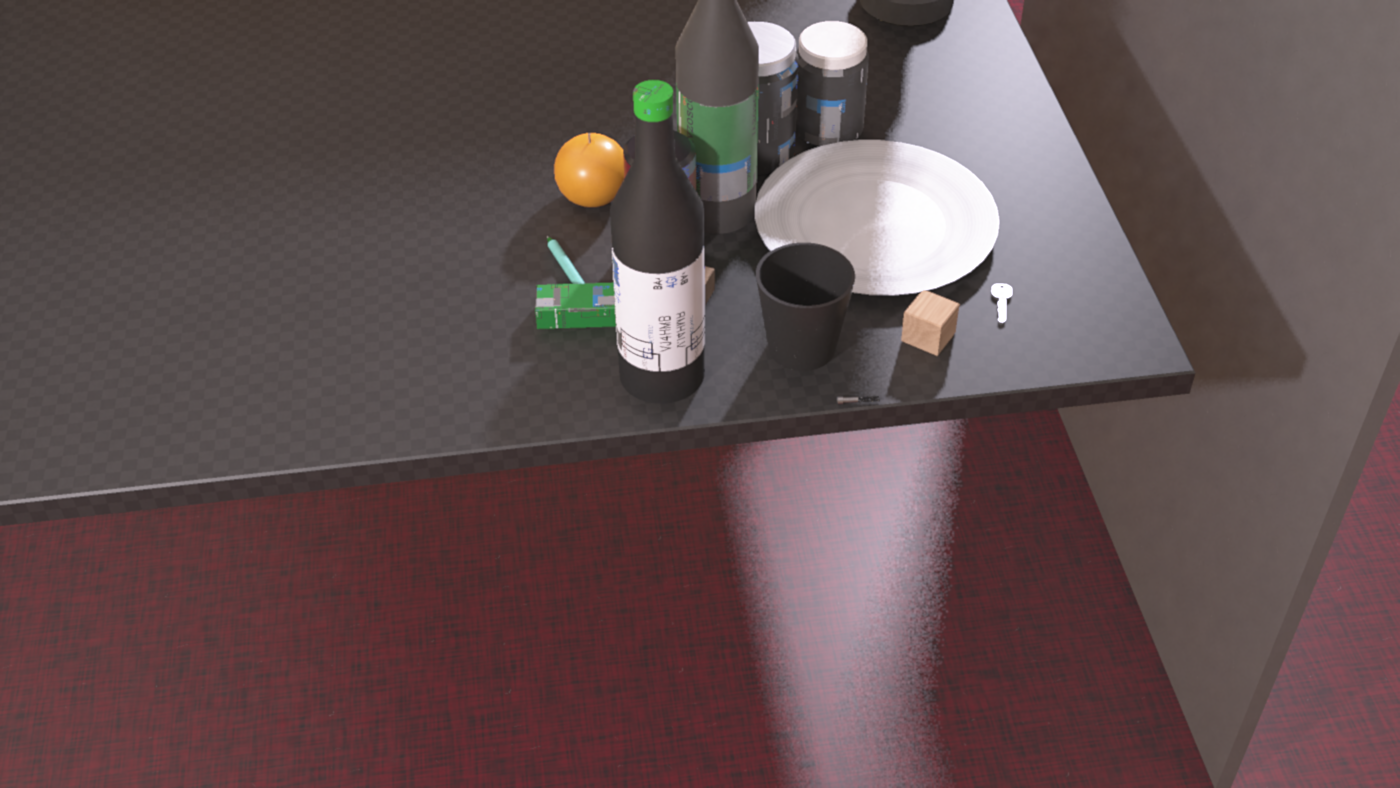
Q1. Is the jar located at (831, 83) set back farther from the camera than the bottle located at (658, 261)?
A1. yes

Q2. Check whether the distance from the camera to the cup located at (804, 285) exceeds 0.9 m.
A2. yes

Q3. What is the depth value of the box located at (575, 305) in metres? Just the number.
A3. 1.50

